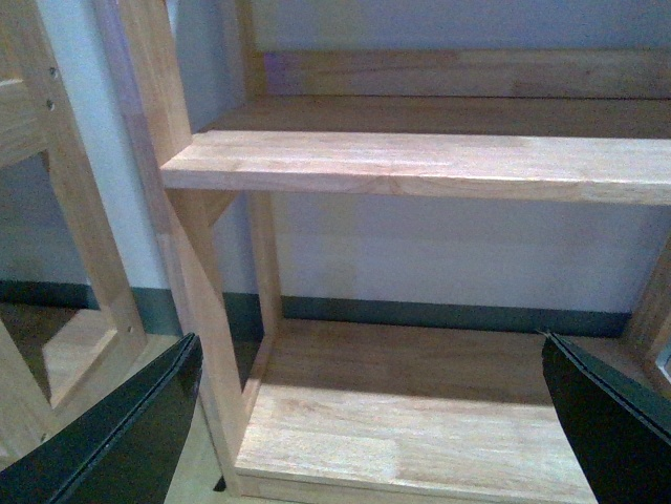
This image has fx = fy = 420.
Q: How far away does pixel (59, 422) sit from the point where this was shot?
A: 605mm
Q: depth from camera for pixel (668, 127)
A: 406mm
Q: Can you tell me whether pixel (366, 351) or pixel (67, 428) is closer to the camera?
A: pixel (67, 428)
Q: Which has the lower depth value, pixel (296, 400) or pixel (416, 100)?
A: pixel (416, 100)
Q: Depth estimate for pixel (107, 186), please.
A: 684mm
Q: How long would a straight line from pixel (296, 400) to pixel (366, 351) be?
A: 150mm
